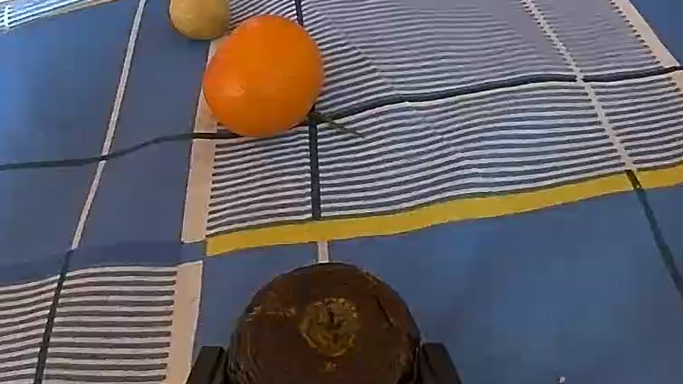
**Question:** Were this image turned on its side clockwise, would the small pale round fruit at [198, 5] be shown below or above the dark brown wrinkled round fruit at [324, 346]?
**Answer:** above

**Question:** Which way could the small pale round fruit at [198, 5] slide in the image and risk hitting the dark brown wrinkled round fruit at [324, 346], left or right?
**Answer:** right

**Question:** A robot ignoring depth compares the image sizes of the small pale round fruit at [198, 5] and the dark brown wrinkled round fruit at [324, 346]. Would it overestimate or underestimate the true size of the small pale round fruit at [198, 5] relative to the dark brown wrinkled round fruit at [324, 346]?
**Answer:** underestimate

